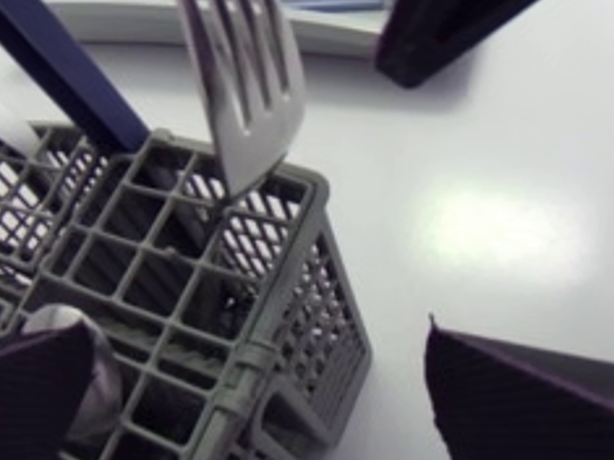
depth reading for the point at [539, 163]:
0.284 metres.
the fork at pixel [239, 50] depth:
0.103 metres.
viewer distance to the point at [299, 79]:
0.120 metres.
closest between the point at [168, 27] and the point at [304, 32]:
The point at [304, 32].
